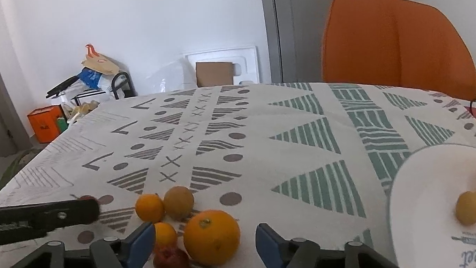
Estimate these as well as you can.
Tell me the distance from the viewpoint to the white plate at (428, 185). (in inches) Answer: about 5.9 inches
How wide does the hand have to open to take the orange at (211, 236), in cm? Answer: about 3.7 centimetres
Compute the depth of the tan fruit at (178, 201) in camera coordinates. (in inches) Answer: about 8.2 inches
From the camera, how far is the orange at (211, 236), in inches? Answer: about 6.4 inches
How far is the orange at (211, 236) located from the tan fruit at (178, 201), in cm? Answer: about 5.5 centimetres
